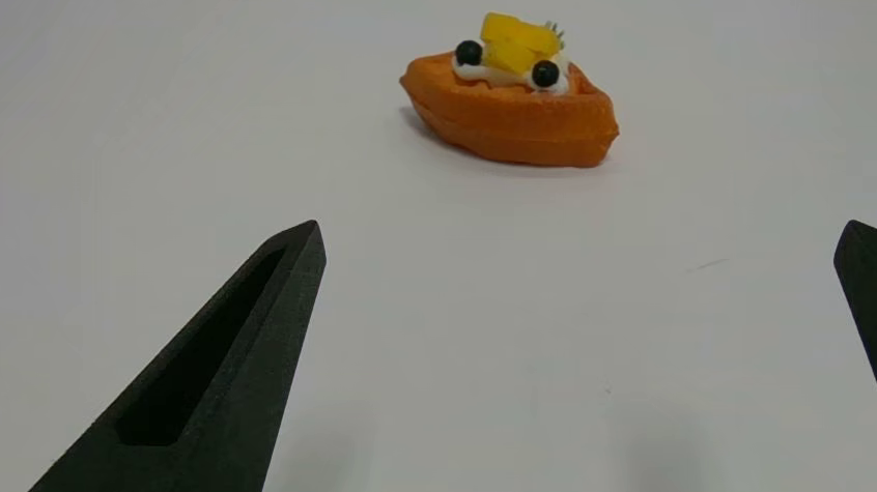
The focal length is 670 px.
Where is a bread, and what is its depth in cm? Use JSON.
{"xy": [511, 95], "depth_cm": 29.4}
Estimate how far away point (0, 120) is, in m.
0.360
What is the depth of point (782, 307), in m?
0.239
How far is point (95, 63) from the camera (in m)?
0.419
